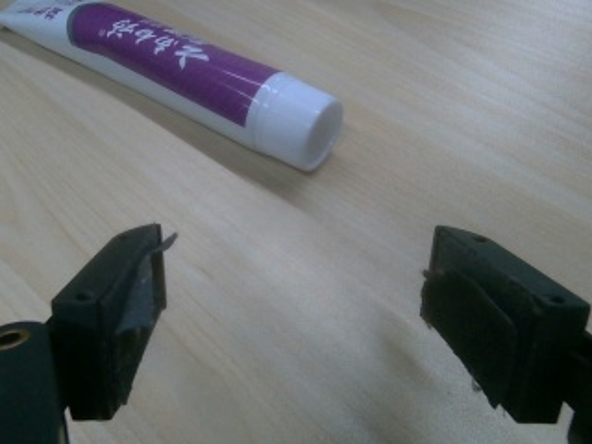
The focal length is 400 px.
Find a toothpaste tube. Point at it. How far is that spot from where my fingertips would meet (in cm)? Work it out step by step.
Where the fingertips would meet: pixel (290, 245), depth ≈ 11.2 cm
Toothpaste tube: pixel (235, 95), depth ≈ 13.7 cm
Forward = object depth - fingertip depth = 13.7 - 11.2 = 2.5 cm
Right of the fingertips ≈ -1.6 cm
Down from the fingertips ≈ -5.0 cm
Straight-line distance = sqrt(forward^2 + right^2 + down^2) = sqrt(2.5^2 + (-1.6)^2 + (-5.0)^2) = 5.8 cm
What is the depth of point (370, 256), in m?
0.136
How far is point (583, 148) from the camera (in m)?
0.151
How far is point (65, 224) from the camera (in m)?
0.151
